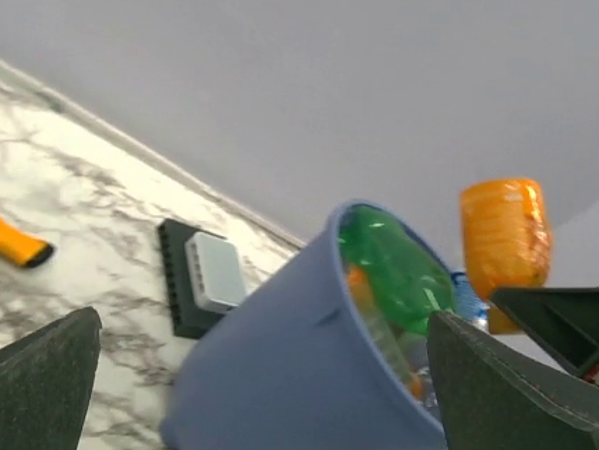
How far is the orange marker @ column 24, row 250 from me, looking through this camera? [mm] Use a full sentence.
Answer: Along the camera's viewing axis, the orange marker @ column 24, row 250 is 526 mm out.
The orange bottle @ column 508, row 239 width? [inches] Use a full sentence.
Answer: The real width of the orange bottle @ column 508, row 239 is roughly 2.7 in.
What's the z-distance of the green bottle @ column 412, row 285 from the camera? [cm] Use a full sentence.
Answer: The green bottle @ column 412, row 285 appears at a camera distance of 42.9 cm.
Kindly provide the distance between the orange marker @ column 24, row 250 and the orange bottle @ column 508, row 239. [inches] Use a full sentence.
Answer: Going straight from the orange marker @ column 24, row 250 to the orange bottle @ column 508, row 239 covers 17.3 in.
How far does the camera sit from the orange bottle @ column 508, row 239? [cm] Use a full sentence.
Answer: The orange bottle @ column 508, row 239 has a depth from the camera of 42.7 cm.
